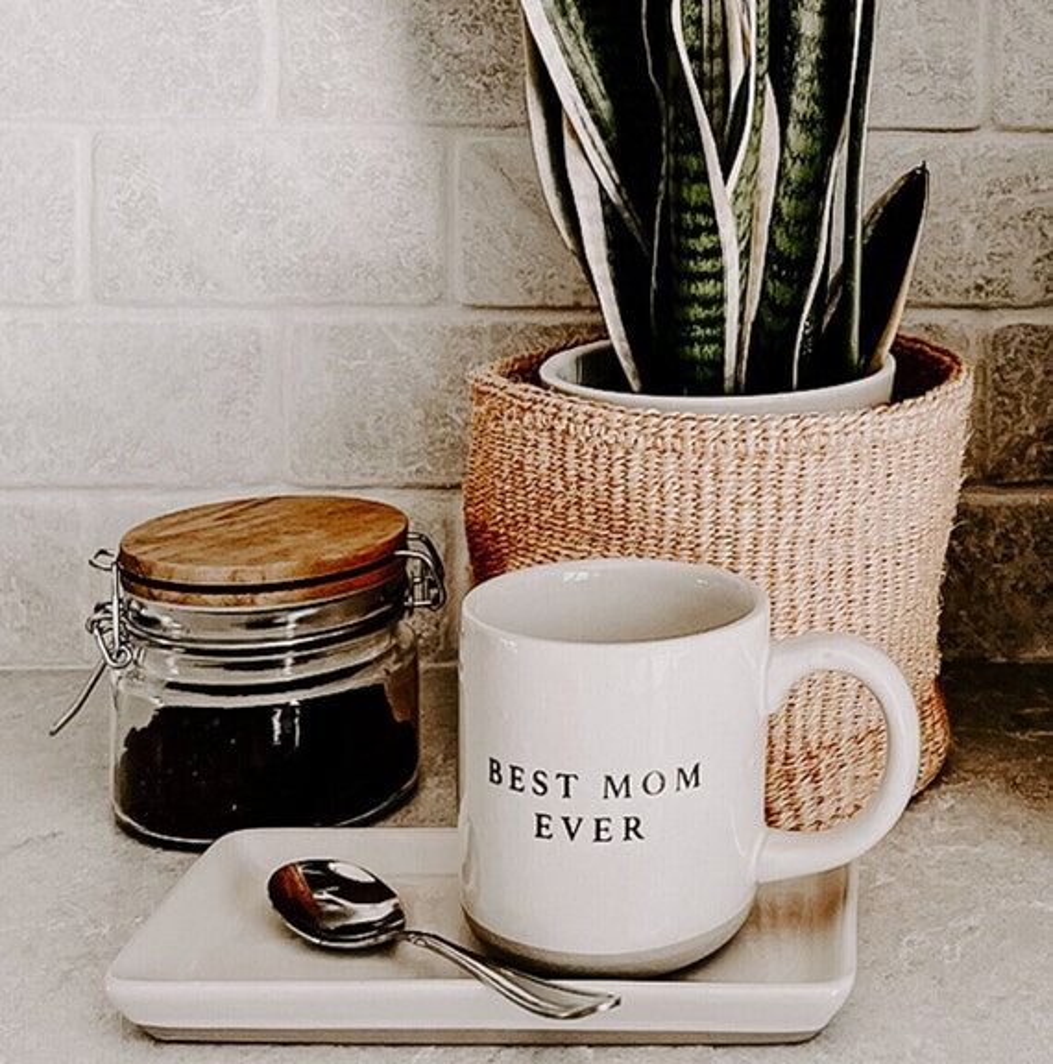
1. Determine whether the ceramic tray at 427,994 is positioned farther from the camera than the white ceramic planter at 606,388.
Nope.
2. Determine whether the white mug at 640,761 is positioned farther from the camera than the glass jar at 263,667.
Nope.
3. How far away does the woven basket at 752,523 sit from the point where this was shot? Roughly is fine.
81 cm.
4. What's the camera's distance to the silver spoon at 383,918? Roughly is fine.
76 cm.
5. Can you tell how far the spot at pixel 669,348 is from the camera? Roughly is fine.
87 cm.
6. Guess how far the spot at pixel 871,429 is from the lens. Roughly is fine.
81 cm.
